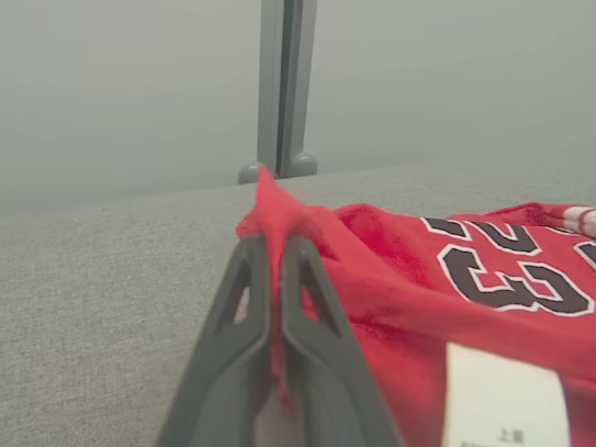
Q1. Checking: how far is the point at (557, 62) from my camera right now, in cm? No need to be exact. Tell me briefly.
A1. In this image, the depth of the point at (557, 62) is roughly 80 cm.

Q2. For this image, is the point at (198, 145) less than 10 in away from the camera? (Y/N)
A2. N

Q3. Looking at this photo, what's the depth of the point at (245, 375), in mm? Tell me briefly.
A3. From the viewpoint of this photo, the point at (245, 375) is 76 mm away.

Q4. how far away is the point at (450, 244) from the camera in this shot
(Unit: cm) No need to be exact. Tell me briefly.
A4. Measured from the camera, the point at (450, 244) is 27 cm away.

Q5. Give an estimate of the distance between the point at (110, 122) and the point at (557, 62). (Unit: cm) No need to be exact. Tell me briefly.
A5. A string stretched from the point at (110, 122) to the point at (557, 62) would measure 64 cm.

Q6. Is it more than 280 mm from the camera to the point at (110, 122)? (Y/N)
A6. Y

